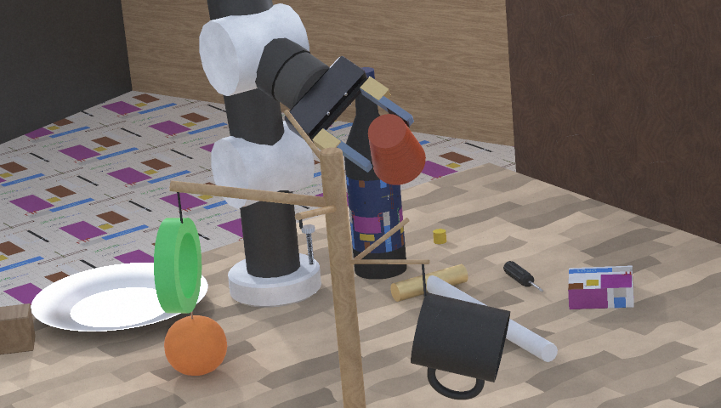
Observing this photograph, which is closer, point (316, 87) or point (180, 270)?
point (180, 270)

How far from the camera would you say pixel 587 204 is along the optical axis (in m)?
3.173

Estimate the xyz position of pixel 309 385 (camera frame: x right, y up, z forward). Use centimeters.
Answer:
(-6.6, -23.2, 263.3)

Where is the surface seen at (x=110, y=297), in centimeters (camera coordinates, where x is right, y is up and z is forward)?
(-36.0, -13.5, 296.4)

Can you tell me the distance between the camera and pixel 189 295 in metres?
2.380

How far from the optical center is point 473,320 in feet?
7.591

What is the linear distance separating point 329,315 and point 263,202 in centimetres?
18.2

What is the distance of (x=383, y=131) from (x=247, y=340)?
400mm

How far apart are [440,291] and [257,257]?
0.265m

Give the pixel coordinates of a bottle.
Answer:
(372,201)

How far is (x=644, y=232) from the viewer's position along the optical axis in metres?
3.040

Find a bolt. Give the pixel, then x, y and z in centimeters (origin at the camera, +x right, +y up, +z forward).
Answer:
(308, 230), at (-5.5, -2.8, 218.9)

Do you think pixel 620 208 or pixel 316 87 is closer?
pixel 316 87

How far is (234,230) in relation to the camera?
18.113ft

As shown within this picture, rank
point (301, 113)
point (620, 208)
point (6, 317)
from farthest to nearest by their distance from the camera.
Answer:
point (620, 208), point (6, 317), point (301, 113)

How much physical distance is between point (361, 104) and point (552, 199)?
45.4 cm

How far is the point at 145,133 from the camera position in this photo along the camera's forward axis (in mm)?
6419

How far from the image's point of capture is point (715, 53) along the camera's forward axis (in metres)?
2.969

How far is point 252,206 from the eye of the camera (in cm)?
286.9
